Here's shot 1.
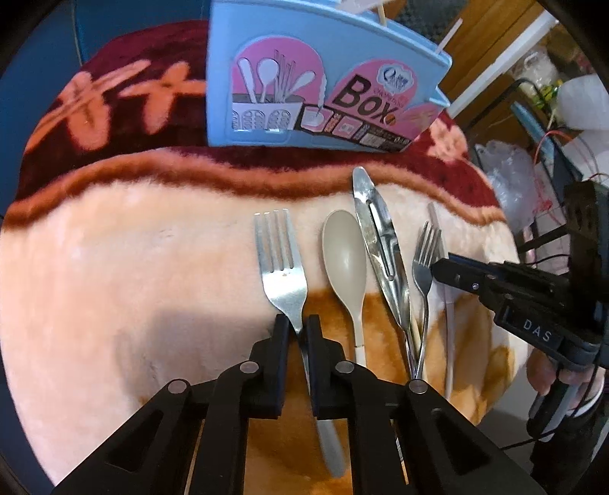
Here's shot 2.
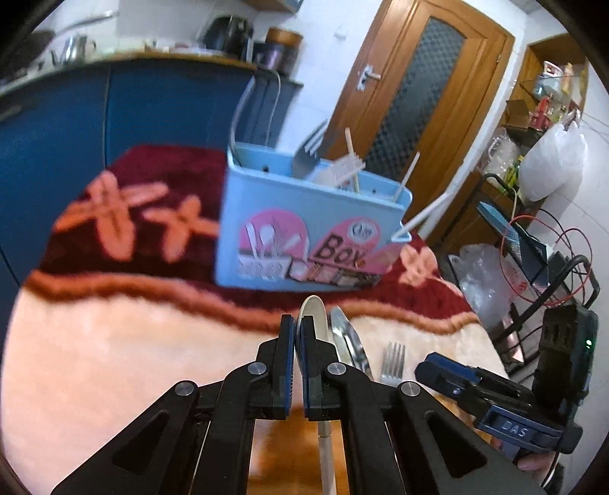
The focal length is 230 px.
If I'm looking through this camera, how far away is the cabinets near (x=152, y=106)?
I'd estimate 475 millimeters.
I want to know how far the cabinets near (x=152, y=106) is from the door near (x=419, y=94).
approx 1342 millimeters
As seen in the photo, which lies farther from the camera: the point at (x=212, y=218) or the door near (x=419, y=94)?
The door near (x=419, y=94) is farther.
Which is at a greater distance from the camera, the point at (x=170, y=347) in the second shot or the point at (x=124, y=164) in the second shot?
I think the point at (x=124, y=164) in the second shot.
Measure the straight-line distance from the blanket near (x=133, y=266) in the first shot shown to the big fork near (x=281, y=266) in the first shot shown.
They're about 84 millimeters apart.
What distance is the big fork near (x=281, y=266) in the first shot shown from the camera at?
128 millimeters.
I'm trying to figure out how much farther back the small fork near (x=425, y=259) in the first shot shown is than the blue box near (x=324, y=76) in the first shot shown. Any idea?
By about 59 millimeters.
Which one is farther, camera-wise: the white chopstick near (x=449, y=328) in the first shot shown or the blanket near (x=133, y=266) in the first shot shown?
The white chopstick sits farther back.
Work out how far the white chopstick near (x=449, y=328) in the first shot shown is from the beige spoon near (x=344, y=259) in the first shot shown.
About 110 millimeters, straight-line.
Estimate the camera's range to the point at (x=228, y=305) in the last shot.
Approximately 186 millimeters.
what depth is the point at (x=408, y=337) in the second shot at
Roughly 223 millimeters from the viewpoint.
